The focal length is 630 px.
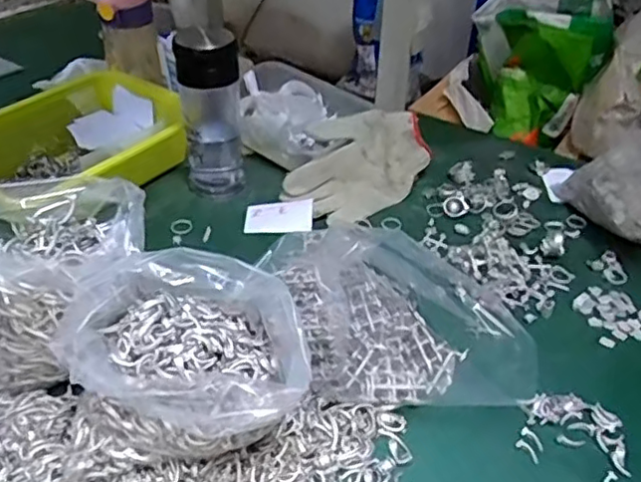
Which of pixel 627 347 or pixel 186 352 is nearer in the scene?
pixel 186 352

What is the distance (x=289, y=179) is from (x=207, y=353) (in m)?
0.340

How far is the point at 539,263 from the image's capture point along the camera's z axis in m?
0.647

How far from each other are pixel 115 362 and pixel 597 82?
139.7cm

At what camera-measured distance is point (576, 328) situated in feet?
1.929

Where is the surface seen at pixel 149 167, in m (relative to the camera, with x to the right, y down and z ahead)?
(-0.196, -0.084, 0.728)

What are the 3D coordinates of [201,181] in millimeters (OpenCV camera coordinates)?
(-140, -70, 747)

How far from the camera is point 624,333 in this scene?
580mm

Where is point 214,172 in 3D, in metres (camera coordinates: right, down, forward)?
(-0.124, -0.080, 0.742)

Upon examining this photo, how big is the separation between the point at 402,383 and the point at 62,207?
12.13 inches

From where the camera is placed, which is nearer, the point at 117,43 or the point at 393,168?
the point at 393,168

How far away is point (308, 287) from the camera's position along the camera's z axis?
1.838 ft

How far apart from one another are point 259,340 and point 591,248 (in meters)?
0.400

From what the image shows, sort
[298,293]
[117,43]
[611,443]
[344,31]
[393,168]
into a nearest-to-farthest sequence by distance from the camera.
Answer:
[611,443], [298,293], [393,168], [117,43], [344,31]

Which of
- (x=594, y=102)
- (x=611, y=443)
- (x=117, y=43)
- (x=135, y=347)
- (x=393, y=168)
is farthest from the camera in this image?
(x=594, y=102)

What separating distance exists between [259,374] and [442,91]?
129.7cm

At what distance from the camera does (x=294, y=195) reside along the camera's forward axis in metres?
0.730

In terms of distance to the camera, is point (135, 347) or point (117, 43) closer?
point (135, 347)

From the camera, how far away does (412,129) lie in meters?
0.760

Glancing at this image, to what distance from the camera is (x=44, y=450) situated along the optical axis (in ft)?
1.514

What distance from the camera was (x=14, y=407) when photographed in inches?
19.21

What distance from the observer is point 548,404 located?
0.506m

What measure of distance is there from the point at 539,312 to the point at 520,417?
12.9cm
